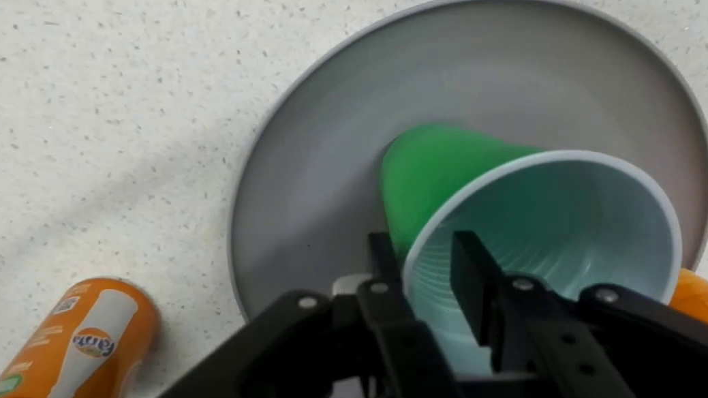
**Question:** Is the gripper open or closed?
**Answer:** The gripper is open, with its two jaws apart around the cup's rim.

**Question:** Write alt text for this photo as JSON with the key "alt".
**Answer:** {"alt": "A black robot gripper at the rim of a green cup lying on a round grey plate, with an orange Fanta can nearby on a speckled white surface."}

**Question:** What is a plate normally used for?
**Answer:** Serving food

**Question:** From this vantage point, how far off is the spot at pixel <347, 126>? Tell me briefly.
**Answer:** The scene depth at the spot at pixel <347, 126> is 0.258m.

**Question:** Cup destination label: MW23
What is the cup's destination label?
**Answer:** MW23

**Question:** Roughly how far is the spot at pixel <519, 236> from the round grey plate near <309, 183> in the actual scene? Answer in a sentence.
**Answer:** The distance of the spot at pixel <519, 236> from the round grey plate near <309, 183> is about 0.110m.

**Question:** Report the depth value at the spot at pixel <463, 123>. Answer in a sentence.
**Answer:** The range from the camera to the spot at pixel <463, 123> is 0.262m.

